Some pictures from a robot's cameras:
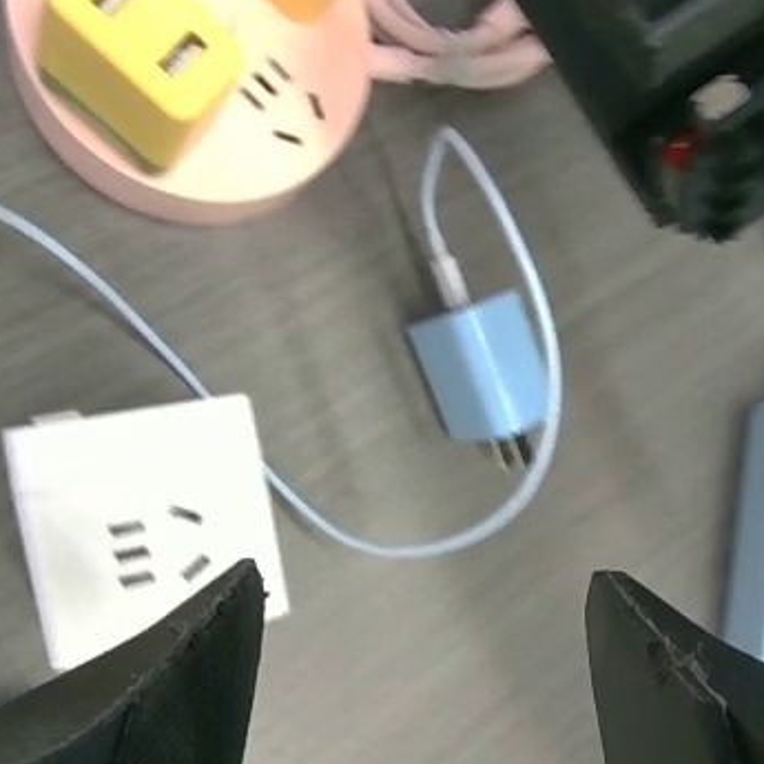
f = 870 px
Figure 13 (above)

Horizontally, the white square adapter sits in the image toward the left.
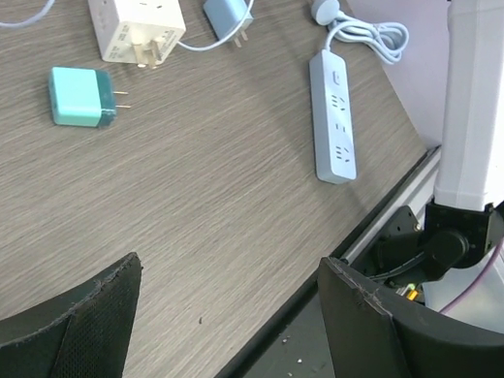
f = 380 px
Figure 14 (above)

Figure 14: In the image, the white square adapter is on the left.
